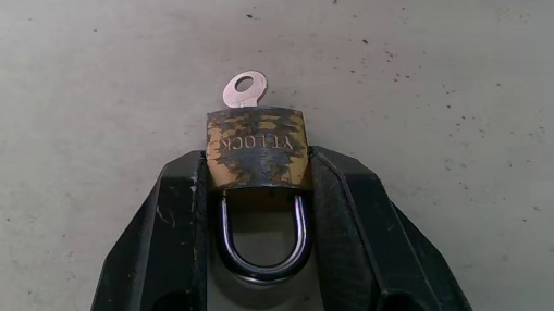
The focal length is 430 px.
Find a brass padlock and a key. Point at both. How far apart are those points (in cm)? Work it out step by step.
Brass padlock: pixel (257, 148), depth: about 9.1 cm
Key: pixel (244, 90), depth: about 11.6 cm
Difference in the image plane: about 1.5 cm
Depth difference = 11.6 - 9.1 = 2.5 cm
Distance = sqrt(difference in the image plane^2 + depth difference^2) = sqrt(1.5^2 + 2.5^2) = 2.9 cm
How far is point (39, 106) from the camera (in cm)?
11.8
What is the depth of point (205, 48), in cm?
13.1
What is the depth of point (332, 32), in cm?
13.5
